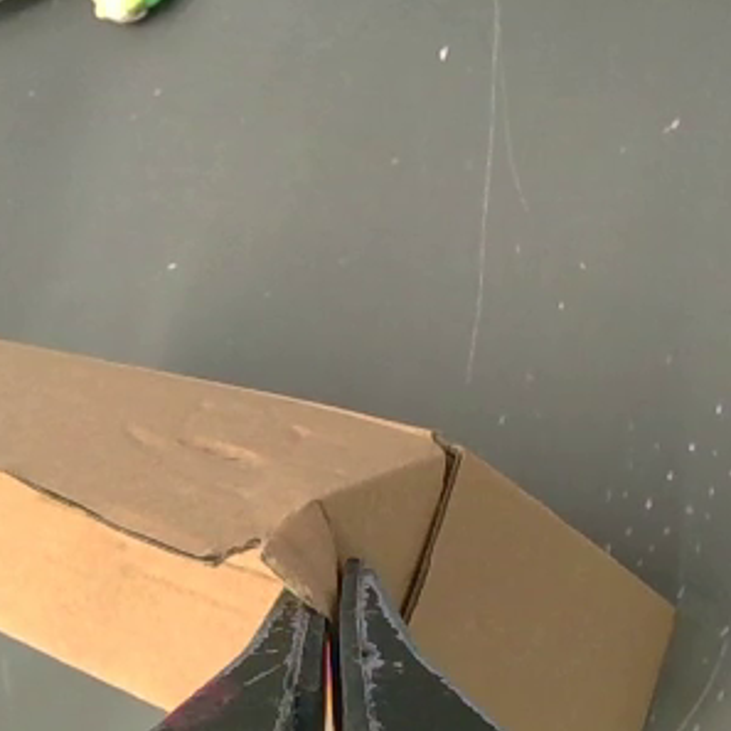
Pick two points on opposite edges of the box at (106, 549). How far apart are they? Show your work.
Real size ≈ 6.5 cm
Opposite edges: (82, 671), (142, 370)
Apparent size = √((142 − 82)² + (671 − 370)²) = 307 px
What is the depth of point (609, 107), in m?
0.369
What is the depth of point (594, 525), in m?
0.334
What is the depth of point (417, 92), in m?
0.417
